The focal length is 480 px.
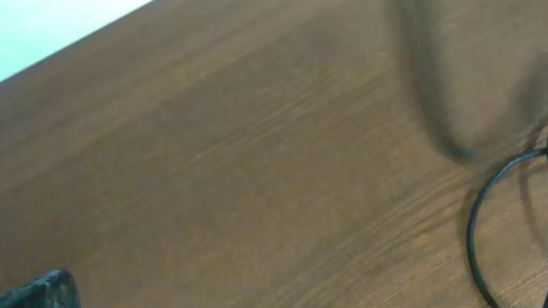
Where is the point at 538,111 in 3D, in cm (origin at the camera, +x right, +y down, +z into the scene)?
(24.4, -3.9, 42.1)

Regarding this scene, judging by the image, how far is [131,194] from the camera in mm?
489

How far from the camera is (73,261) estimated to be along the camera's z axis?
47.4 cm

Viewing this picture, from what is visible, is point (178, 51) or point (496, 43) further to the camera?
point (178, 51)

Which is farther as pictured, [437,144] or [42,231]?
[42,231]

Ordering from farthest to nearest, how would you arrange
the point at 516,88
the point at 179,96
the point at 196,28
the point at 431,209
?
the point at 196,28 > the point at 179,96 > the point at 516,88 > the point at 431,209

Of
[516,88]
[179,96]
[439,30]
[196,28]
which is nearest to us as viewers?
[516,88]

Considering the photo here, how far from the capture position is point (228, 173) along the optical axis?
0.47m

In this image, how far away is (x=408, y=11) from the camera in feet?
1.66

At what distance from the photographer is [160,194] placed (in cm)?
48.1

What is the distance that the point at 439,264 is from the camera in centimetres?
38.9

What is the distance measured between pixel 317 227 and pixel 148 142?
0.20 metres

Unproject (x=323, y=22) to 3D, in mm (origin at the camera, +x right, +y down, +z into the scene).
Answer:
(56, -145, 525)

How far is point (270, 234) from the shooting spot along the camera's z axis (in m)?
0.44

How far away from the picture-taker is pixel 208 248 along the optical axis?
0.45m

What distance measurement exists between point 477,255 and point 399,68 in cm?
19.7

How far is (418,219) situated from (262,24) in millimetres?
281

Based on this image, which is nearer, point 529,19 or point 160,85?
point 529,19

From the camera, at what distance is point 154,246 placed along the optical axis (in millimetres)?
459

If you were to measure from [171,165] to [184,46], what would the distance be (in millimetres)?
148

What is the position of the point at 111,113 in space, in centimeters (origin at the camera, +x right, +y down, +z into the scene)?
(-17.5, -4.5, 53.9)

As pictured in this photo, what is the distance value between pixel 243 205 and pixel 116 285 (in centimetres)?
13.3

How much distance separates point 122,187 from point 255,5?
0.25 meters
